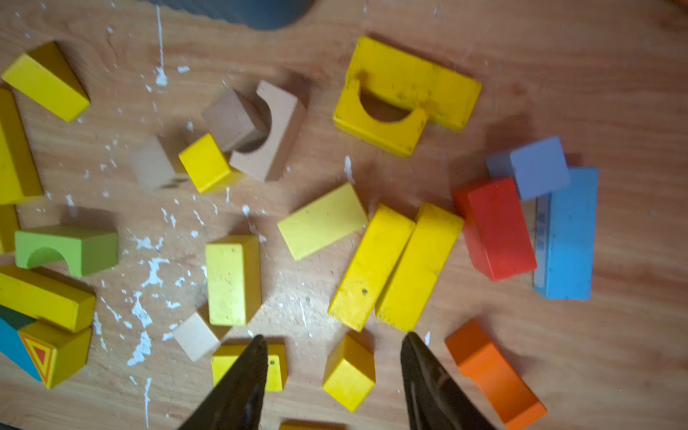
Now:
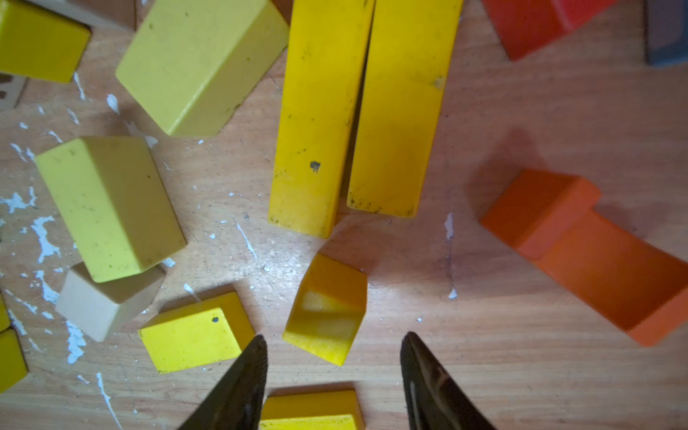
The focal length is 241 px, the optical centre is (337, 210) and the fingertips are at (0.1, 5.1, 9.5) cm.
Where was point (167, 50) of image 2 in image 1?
[311, 223]
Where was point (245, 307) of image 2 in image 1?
[287, 356]
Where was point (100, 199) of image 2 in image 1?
[238, 278]
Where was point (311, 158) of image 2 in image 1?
[363, 287]
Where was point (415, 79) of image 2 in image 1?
[426, 268]
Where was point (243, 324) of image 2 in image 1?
[284, 368]
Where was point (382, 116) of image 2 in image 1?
[406, 280]
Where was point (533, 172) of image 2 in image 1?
[475, 323]
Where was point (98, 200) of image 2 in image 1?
[236, 279]
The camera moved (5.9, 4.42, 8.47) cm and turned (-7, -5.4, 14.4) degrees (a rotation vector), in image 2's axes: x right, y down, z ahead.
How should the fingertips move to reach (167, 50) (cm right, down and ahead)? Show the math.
In image 1: (311, 223)
Lens distortion: small
With the camera's turn undone = (311, 223) rotated by (7, 5.4, -14.4) degrees = (334, 197)
Disparity in x = 334 - 167 = 167 px
Pixels from centre = 334 - 337 = -3 px
Depth = (focal length × move right - pixels from centre × move ahead) / disparity = (241 × 5.9 - (-3) × 8.47) / 167 = (1421.9 - (-25.41)) / 167 = 1447.31 / 167 = 8.7 cm
Right of the camera ≈ -6.1 cm
Down from the camera ≈ -5.4 cm
Offset = (right, down, depth) - fingertips = (-6.1, -5.4, 8.7) - (0.1, 5.1, 9.5) = (-6.2, -10.5, -0.8) cm
Between the fingers? no
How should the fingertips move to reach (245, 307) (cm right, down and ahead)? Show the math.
In image 1: (287, 356)
Lens distortion: small
With the camera's turn undone = (287, 356) rotated by (7, 5.4, -14.4) degrees = (344, 322)
Disparity in x = 344 - 245 = 99 px
Pixels from centre = 344 - 337 = 7 px
Depth = (focal length × move right - pixels from centre × move ahead) / disparity = (241 × 5.9 - 7 × 8.47) / 99 = (1421.9 - 59.29) / 99 = 1362.61 / 99 = 13.8 cm
Right of the camera ≈ -5.2 cm
Down from the camera ≈ 5.1 cm
Offset = (right, down, depth) - fingertips = (-5.2, 5.1, 13.8) - (0.1, 5.1, 9.5) = (-5.3, 0.0, 4.3) cm
Between the fingers? no
